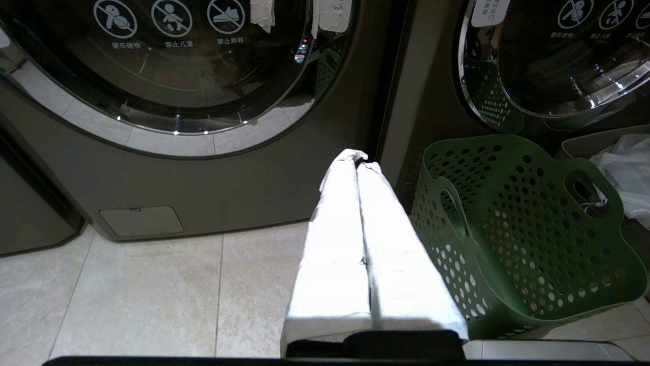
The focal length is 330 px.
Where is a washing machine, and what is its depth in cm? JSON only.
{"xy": [186, 105], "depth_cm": 61.0}
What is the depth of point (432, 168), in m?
0.75
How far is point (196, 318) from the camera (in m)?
0.74
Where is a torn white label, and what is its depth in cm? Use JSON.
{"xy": [330, 22], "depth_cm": 51.3}
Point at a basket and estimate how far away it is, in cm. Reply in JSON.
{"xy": [535, 261], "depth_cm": 72.1}
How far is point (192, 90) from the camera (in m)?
0.58
